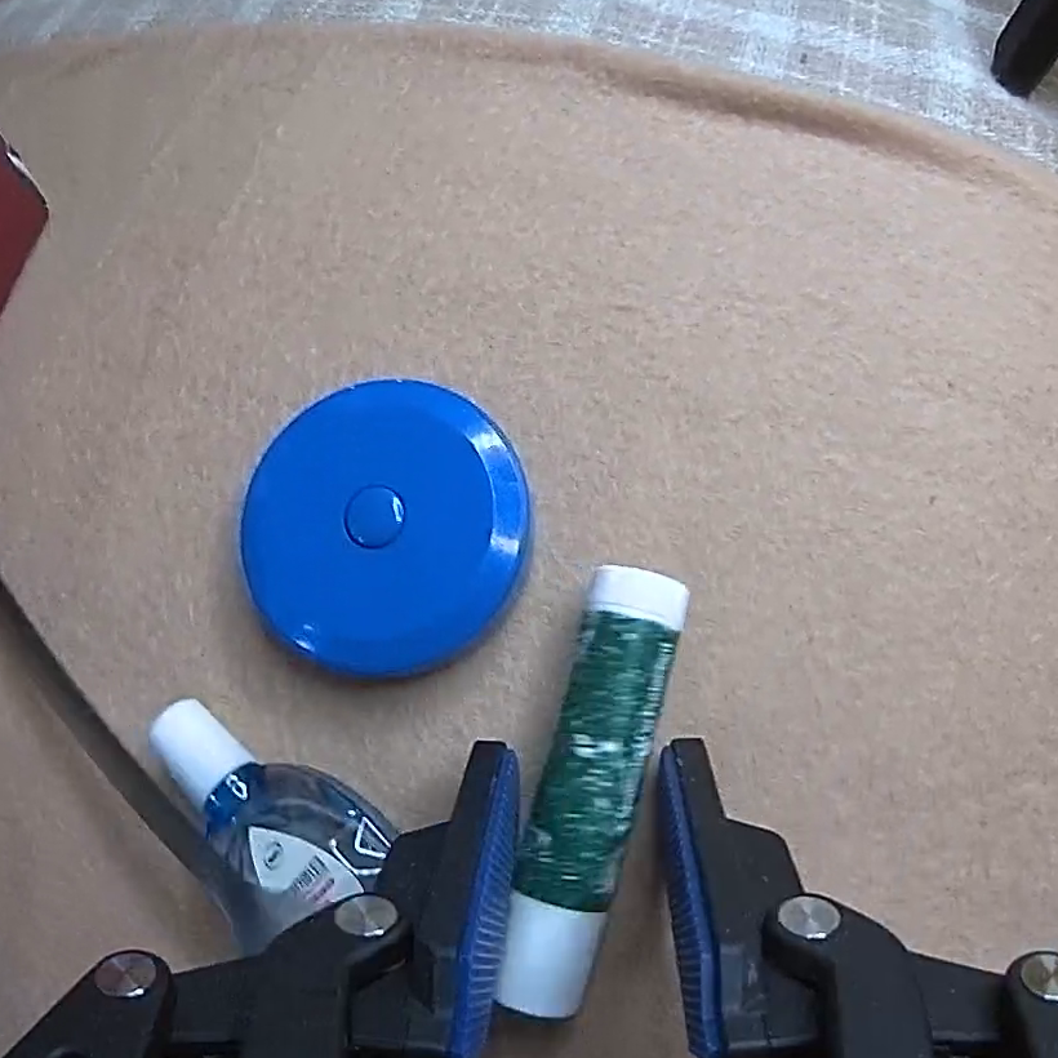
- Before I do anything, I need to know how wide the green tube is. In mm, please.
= 15
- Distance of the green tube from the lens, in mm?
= 111
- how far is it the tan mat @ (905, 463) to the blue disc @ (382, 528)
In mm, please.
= 92
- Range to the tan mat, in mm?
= 137
